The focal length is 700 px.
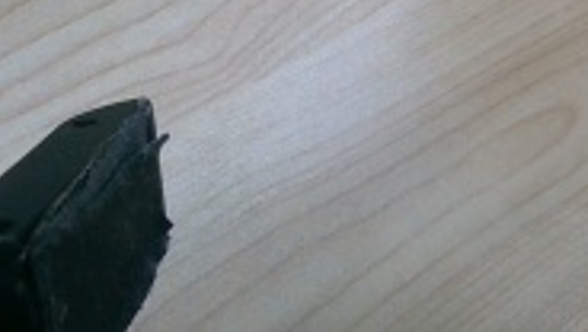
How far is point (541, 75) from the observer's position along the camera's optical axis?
157 millimetres

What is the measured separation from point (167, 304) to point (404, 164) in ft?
0.18

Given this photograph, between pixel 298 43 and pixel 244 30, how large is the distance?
1.3cm

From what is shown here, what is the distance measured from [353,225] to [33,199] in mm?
73

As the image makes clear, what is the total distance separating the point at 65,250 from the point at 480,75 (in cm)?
10.9

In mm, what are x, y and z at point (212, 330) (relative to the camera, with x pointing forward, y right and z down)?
(129, -14, 30)

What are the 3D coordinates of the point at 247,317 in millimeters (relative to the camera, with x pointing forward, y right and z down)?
(130, -8, 28)

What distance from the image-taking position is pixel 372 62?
0.16 metres

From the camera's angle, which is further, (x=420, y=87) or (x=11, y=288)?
(x=420, y=87)

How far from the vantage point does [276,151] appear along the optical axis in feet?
0.48

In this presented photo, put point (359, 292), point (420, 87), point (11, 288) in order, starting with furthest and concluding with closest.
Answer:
point (420, 87) > point (359, 292) > point (11, 288)

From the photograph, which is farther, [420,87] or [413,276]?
[420,87]

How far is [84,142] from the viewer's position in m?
0.09

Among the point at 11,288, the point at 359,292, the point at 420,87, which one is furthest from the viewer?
the point at 420,87

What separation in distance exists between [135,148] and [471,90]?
86mm

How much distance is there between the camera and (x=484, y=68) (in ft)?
0.52

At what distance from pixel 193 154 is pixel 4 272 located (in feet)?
0.25

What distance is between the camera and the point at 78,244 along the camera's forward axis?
7.9 centimetres

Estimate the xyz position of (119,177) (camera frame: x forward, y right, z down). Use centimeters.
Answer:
(8.9, -2.1, 0.1)

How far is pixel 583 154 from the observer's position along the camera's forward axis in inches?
5.77

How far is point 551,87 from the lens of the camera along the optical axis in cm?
15.5

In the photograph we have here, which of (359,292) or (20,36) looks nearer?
(359,292)

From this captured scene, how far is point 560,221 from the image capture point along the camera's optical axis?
139 mm
